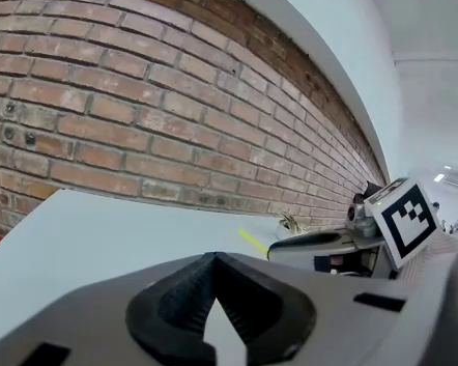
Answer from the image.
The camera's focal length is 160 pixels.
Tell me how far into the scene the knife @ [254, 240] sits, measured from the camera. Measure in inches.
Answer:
Around 15.8 inches.
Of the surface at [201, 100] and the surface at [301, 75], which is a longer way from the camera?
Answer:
That's the surface at [301, 75].
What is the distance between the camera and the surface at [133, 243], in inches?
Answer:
9.0 inches or so.
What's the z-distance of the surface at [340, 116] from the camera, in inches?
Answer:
About 30.2 inches.
